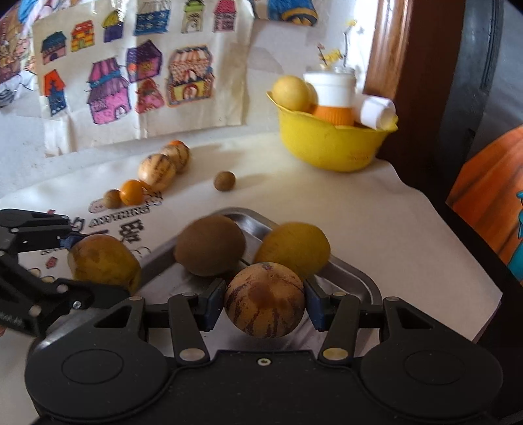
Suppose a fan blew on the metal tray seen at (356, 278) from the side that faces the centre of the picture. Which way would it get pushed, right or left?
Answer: right
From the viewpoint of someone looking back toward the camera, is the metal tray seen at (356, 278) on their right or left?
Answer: left
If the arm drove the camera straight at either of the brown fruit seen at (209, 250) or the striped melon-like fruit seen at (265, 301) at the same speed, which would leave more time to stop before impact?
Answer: the brown fruit
